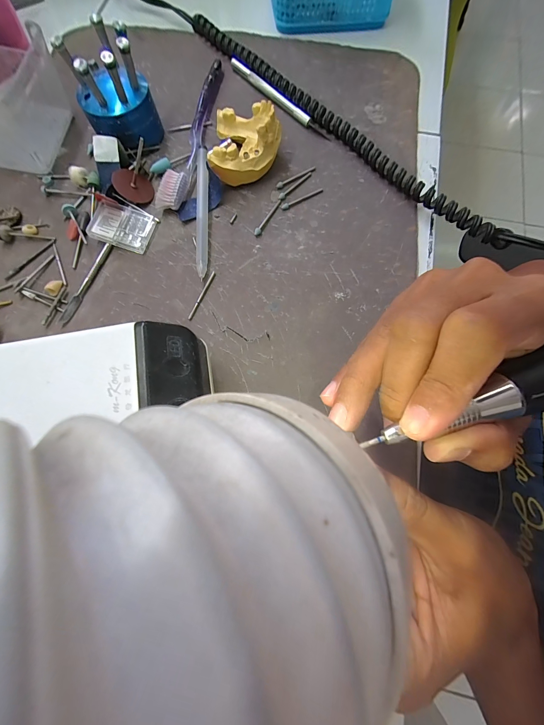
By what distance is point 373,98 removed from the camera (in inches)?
11.12

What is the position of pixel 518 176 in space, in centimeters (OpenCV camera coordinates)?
(114.1, -86.4, 129.5)

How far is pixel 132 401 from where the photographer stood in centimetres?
13.4

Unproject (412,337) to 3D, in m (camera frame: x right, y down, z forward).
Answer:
(0.053, -0.010, 0.107)

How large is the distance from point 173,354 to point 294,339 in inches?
3.74

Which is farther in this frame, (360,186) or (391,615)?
(360,186)

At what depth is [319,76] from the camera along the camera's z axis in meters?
0.289

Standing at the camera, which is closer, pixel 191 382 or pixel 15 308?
pixel 191 382

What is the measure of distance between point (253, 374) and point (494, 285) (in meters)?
0.144

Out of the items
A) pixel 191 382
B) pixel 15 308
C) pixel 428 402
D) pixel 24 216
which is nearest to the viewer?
pixel 428 402

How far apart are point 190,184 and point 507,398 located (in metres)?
0.278

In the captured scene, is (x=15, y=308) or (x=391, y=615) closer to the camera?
(x=391, y=615)

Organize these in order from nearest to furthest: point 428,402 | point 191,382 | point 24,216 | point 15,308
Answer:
1. point 428,402
2. point 191,382
3. point 15,308
4. point 24,216

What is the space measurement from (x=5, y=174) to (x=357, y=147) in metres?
0.319

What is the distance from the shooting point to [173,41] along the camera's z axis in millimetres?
309

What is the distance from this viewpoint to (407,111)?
0.903 feet

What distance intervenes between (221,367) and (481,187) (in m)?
1.672

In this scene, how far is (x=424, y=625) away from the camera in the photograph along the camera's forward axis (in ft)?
0.346

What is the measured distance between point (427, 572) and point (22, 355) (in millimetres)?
209

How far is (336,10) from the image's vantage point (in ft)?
0.974

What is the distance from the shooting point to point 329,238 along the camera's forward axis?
237mm

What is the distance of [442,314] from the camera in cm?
10.5

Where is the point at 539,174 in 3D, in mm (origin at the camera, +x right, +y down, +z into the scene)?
(1241, -876, 1297)
